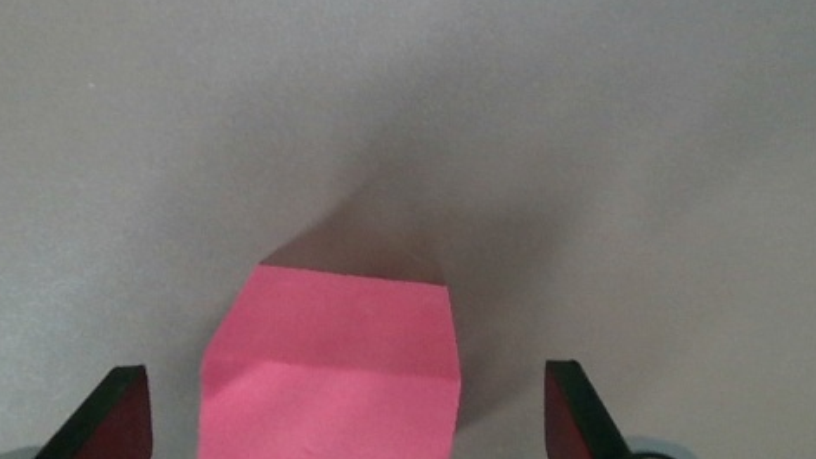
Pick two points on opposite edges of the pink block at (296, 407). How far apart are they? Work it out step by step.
True size ≈ 5.9 cm
Edge pixels: (202, 402), (455, 418)
Apparent size = √((455 - 202)² + (418 - 402)²) = 254 px
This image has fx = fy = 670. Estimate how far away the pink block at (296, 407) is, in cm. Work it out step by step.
Distance from the camera = focal length · true size / apparent size = 670 · 5.9 / 254 = 15.6 cm
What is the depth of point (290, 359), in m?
0.16
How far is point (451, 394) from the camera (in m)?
0.16
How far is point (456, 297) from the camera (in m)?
0.21
